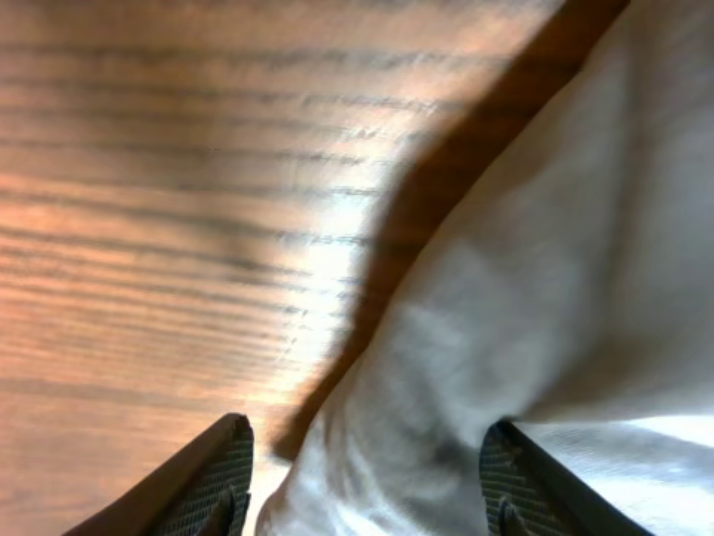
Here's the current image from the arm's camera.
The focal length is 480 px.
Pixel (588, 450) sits 11 centimetres from the camera.
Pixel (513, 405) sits 10 centimetres from the camera.
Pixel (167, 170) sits 9 centimetres from the camera.
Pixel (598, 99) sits 7 centimetres from the camera.
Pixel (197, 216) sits 9 centimetres from the camera.
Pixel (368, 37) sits 7 centimetres from the camera.
